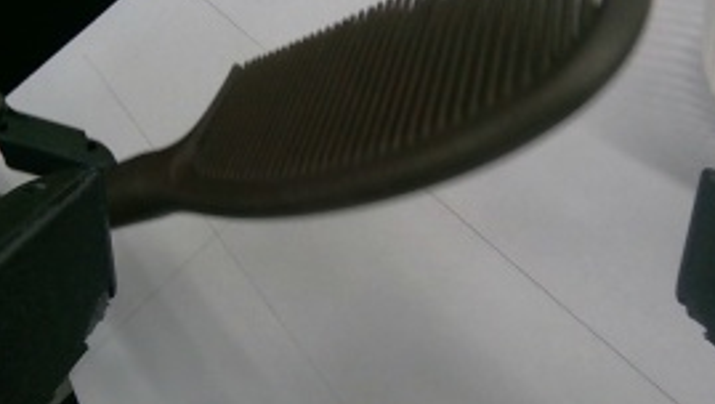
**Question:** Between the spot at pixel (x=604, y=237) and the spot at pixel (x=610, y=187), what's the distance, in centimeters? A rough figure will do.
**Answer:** That's roughly 2 centimetres.

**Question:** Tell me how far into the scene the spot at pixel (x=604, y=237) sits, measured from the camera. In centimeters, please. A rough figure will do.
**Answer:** Its depth is about 24 centimetres.

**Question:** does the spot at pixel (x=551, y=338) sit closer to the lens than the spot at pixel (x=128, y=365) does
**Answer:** yes

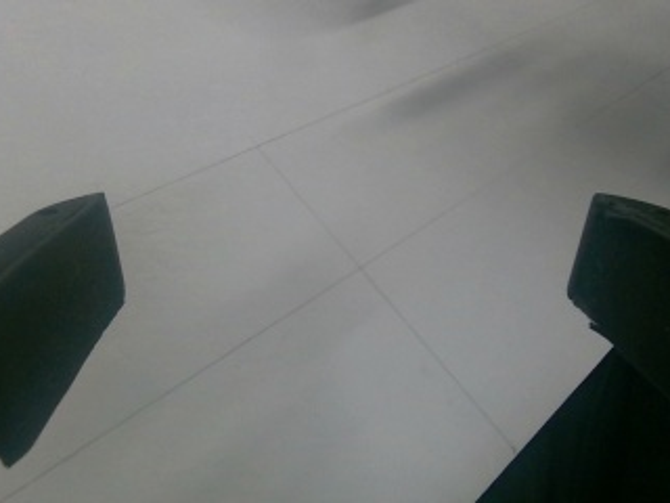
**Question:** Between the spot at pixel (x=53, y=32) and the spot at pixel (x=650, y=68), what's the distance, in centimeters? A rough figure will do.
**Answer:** That's roughly 45 centimetres.

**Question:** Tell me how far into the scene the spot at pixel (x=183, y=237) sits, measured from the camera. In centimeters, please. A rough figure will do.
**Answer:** Its depth is about 21 centimetres.

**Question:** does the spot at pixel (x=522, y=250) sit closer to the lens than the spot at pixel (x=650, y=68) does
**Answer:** yes

